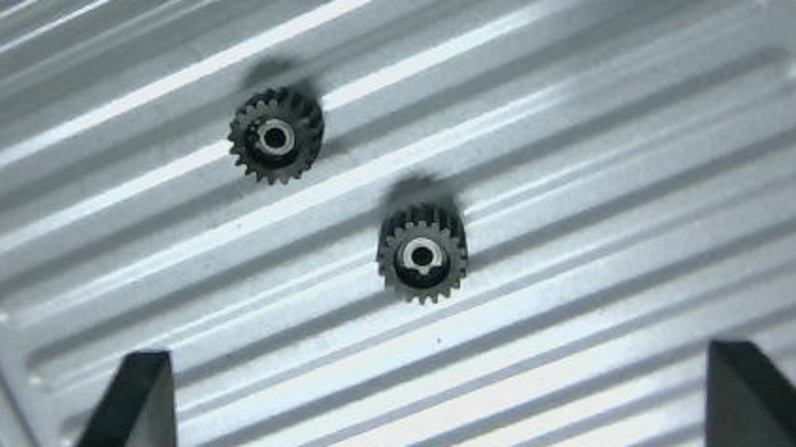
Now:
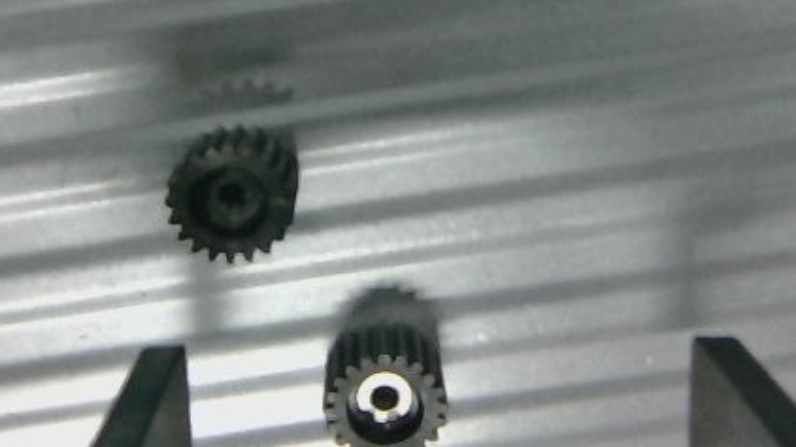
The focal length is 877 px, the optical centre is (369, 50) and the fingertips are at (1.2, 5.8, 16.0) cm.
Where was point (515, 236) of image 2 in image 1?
[489, 117]
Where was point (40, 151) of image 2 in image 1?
[142, 142]
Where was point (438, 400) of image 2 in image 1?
[458, 247]
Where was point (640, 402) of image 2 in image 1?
[621, 220]
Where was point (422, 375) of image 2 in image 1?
[440, 231]
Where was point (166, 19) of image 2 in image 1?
[201, 29]
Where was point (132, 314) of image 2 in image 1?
[235, 241]
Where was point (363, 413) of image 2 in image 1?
[410, 271]
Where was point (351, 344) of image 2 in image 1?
[389, 223]
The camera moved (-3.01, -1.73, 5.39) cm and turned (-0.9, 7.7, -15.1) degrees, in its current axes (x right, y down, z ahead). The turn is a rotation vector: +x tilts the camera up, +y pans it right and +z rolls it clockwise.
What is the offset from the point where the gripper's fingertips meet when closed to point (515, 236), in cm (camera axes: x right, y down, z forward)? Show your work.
Match in image 1: (489, 117)
Lens distortion: small
With the camera's turn undone = (489, 117) rotated by (0.9, -7.7, 15.1) degrees = (352, 116)
Disparity in x = 352 - 515 = -163 px
Pixels from centre = 352 - 369 = -17 px
Depth = (focal length · move right - pixels from centre · move ahead) / disparity = (877 · (-3.01) - (-17) · 5.39) / (-163) = (-2639.77 - (-91.63)) / (-163) = -2548.14 / (-163) = 15.6 cm
Right of the camera = (x - centre x) · depth / focal length = (515 - 369) · 15.6 / 877 = 2.6 cm
Down from the camera = (y - centre y) · depth / focal length = (236 - 50) · 15.6 / 877 = 3.3 cm
Offset = (right, down, depth) - fingertips = (2.6, 3.3, 15.6) - (1.2, 5.8, 16.0) = (1.4, -2.5, -0.4) cm
If I closed now, would that point be between the fingertips? no
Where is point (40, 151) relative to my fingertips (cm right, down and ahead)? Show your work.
Match in image 1: (142, 142)
Lens distortion: small
With the camera's turn undone = (142, 142) rotated by (0.9, -7.7, 15.1) degrees = (-3, 51)
Disparity in y = 51 - 151 = -100 px
Pixels from centre = 51 - 50 = 1 px
Depth = (focal length · move down - pixels from centre · move ahead) / disparity = (877 · (-1.73) - 1 · 5.39) / (-100) = (-1517.21 - 5.39) / (-100) = -1522.6 / (-100) = 15.2 cm
Right of the camera = (x - centre x) · depth / focal length = (40 - 369) · 15.2 / 877 = -5.7 cm
Down from the camera = (y - centre y) · depth / focal length = (151 - 50) · 15.2 / 877 = 1.8 cm
Offset = (right, down, depth) - fingertips = (-5.7, 1.8, 15.2) - (1.2, 5.8, 16.0) = (-6.9, -4.0, -0.8) cm
If I closed now, would that point be between the fingertips? no
